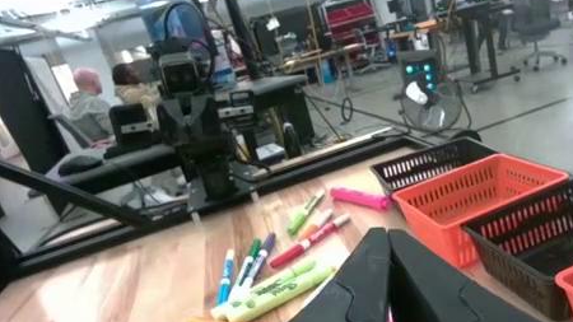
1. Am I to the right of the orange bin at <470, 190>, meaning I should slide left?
no
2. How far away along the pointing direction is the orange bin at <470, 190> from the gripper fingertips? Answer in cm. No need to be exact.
35
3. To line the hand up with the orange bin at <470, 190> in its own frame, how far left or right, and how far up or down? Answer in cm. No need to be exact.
14 to the right, 14 down
